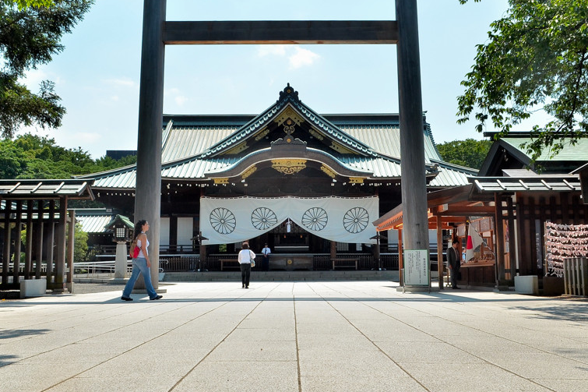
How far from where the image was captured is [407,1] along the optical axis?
12565 mm

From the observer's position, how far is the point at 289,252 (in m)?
25.6

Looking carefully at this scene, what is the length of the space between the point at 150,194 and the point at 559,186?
27.4 ft

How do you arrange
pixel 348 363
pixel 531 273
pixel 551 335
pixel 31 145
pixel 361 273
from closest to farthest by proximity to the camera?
pixel 348 363 → pixel 551 335 → pixel 531 273 → pixel 361 273 → pixel 31 145

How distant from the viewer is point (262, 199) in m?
23.6

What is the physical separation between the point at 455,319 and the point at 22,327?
461 cm

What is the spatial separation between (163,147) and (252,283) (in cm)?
1163

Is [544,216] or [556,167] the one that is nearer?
[544,216]

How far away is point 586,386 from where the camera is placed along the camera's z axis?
120 inches

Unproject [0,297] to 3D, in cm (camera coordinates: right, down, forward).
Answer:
(-594, 204, 1197)

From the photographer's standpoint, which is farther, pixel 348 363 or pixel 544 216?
pixel 544 216

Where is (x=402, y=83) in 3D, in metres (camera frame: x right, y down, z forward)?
(2.30, -2.38, 12.47)

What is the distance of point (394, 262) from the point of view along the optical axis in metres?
24.7

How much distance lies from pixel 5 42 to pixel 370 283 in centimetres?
1304

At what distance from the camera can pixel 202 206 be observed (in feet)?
77.8

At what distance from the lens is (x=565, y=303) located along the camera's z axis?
360 inches

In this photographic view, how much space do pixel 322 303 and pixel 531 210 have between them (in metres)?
5.48

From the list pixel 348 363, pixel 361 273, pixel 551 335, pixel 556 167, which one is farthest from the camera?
pixel 361 273

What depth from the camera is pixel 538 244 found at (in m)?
12.9

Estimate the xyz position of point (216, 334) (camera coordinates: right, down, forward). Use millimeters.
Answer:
(-702, 1247, 5345)

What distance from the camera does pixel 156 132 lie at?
40.6 feet

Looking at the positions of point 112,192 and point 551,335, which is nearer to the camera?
point 551,335

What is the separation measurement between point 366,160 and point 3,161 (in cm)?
2752
